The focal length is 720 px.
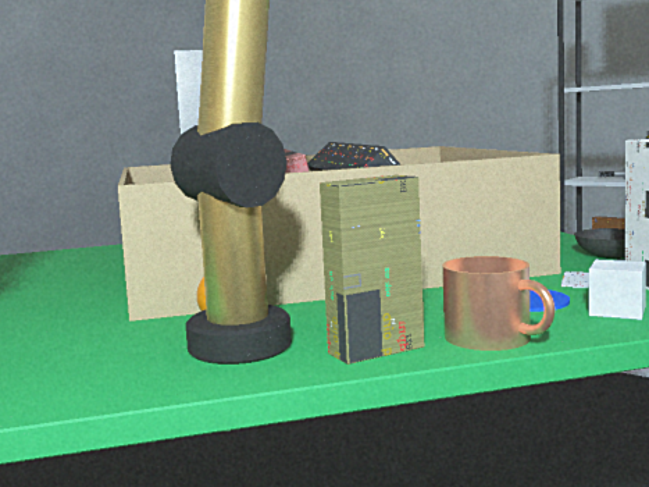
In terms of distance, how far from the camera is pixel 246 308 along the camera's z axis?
733 millimetres

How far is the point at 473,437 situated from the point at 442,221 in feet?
3.678

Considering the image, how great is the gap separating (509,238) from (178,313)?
1.521 feet

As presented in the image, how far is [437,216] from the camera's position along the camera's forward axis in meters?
0.978

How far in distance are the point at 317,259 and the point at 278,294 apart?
6.8cm

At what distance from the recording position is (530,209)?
101.1 cm

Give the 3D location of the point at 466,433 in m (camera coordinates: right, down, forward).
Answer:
(0.378, 0.507, 1.962)

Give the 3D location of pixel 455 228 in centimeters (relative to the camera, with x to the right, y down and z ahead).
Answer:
(17.8, -2.0, 98.7)

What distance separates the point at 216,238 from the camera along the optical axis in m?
0.720

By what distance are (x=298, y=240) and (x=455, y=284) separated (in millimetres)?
263

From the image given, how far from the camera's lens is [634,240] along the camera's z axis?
94.8 centimetres

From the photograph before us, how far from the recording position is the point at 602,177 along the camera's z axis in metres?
2.416

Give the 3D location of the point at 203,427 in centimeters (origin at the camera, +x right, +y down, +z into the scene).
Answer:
(-10.6, 16.1, 63.2)

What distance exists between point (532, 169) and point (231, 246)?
488 millimetres

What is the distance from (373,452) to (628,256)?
1082 millimetres

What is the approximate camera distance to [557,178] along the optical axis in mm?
1015

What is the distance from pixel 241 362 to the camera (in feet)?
2.356

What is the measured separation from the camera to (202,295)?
0.837m
